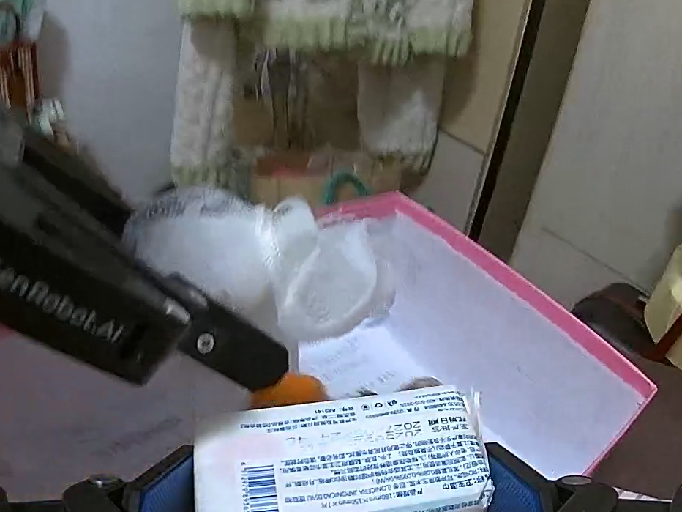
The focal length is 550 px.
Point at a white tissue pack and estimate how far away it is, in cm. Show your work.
Pixel: (393, 470)
Edges: (195, 494), (486, 457)
Apparent span = √((486 − 195)² + (494 − 457)²) = 293 px
True span ≈ 6.8 cm
Distance = focal length × true span ÷ apparent span = 550 × 6.8 ÷ 293 = 12.8 cm
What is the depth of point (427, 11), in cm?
88.4
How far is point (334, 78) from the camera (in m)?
1.263
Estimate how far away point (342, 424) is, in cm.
13.1
